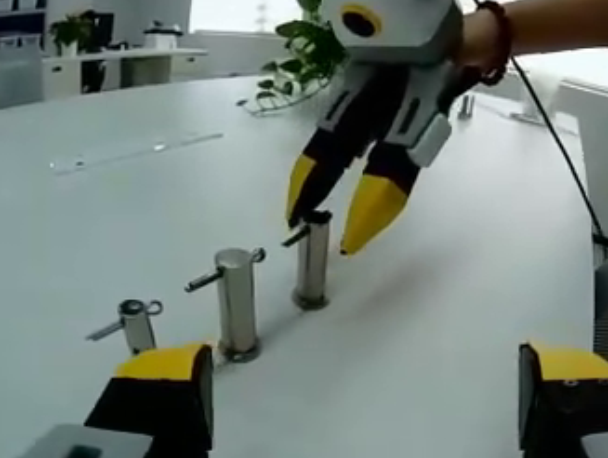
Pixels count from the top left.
Under 12 centimetres from the camera, the point at column 417, row 354?
A: Yes
B: No
Answer: B
Which one is closer to the lens, the point at column 486, row 362 or the point at column 205, row 13, in this image?
A: the point at column 486, row 362
B: the point at column 205, row 13
Answer: A
Depth of the point at column 426, row 270 from the viewer?
A: 58.2 centimetres
B: 17.1 centimetres
C: 31.6 centimetres
Answer: C
the point at column 523, row 267 or the point at column 194, row 66 nearer to camera
A: the point at column 523, row 267
B: the point at column 194, row 66
Answer: A
Estimate how far from the lens the point at column 209, row 129 is.
A: 68.0 centimetres
B: 97.1 centimetres
C: 138.8 centimetres
Answer: A
How far does the point at column 426, row 270 sit from the point at column 417, row 354?
A: 10.2 centimetres
B: 21.4 centimetres
Answer: A
